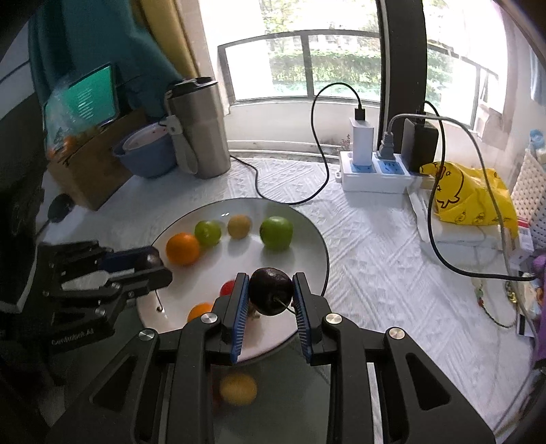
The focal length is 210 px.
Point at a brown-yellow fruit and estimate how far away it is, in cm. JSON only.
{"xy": [239, 224], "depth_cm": 21.6}
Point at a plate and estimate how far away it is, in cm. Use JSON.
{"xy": [196, 284], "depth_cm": 18.9}
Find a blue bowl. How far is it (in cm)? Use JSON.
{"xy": [146, 153], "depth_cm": 30.8}
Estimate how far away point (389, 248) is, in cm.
19.1
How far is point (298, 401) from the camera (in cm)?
10.8
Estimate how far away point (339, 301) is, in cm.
16.4
